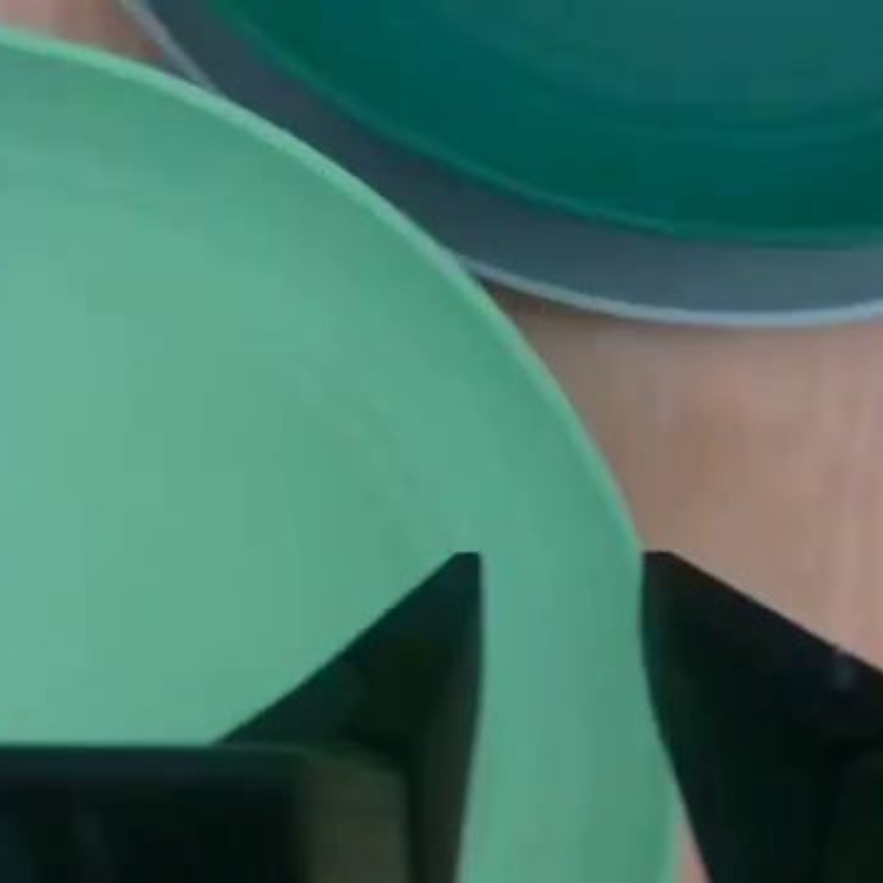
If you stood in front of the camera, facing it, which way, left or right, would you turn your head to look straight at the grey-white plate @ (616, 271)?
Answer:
left
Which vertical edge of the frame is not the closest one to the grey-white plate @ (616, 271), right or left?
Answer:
left
